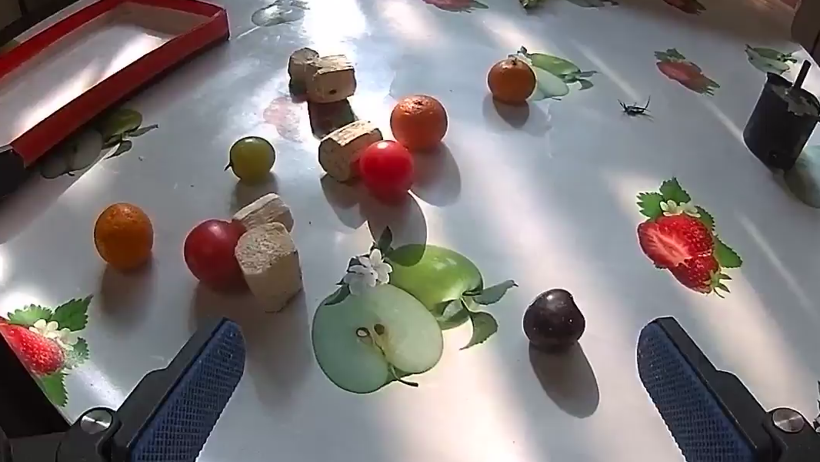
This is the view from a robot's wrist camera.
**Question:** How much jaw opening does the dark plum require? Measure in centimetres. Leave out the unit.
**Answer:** 2.6

